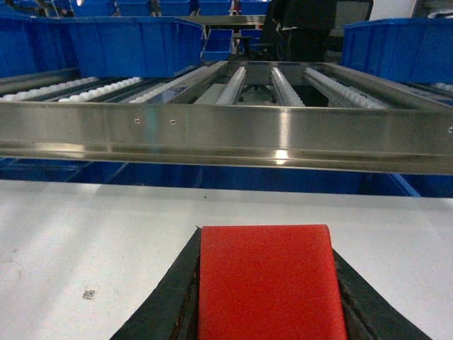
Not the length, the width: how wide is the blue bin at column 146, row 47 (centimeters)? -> 16.9 centimeters
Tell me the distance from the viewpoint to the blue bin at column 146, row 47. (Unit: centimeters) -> 88.1 centimeters
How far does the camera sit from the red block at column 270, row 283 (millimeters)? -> 69 millimeters
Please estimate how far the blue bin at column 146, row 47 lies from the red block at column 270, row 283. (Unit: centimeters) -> 95.6 centimeters
